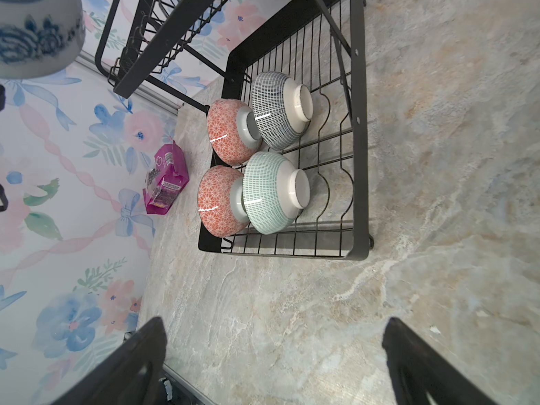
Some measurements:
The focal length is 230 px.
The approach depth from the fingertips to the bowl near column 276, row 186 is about 20.8 cm.
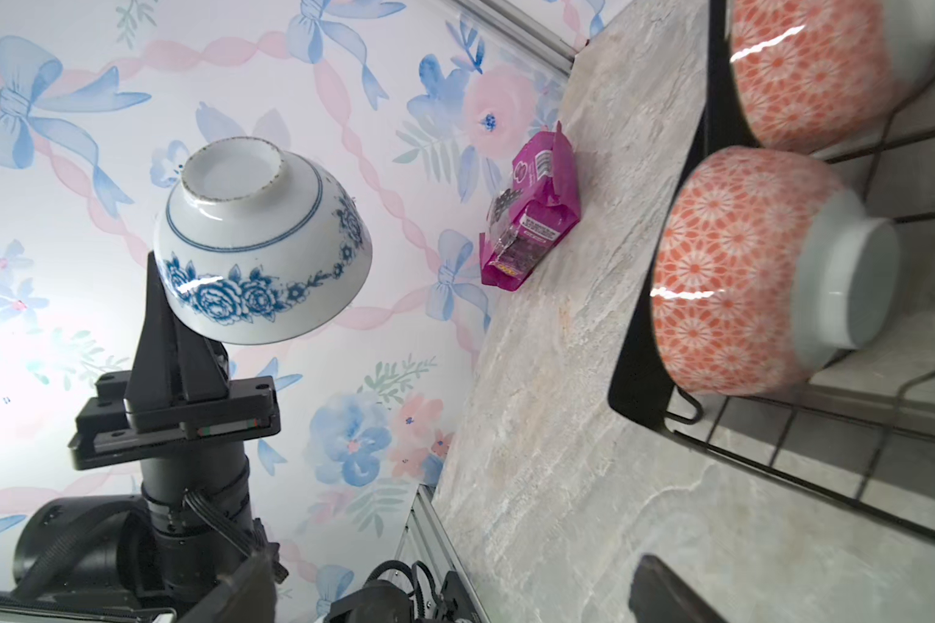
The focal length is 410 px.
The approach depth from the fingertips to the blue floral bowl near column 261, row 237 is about 13.2 cm.
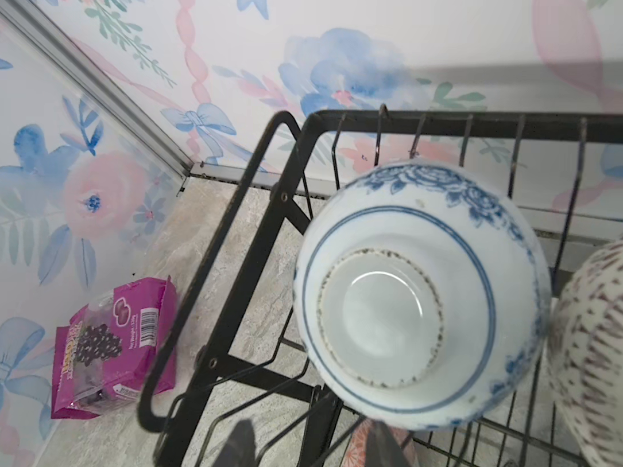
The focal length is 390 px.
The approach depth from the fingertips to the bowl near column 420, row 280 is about 5.1 cm.
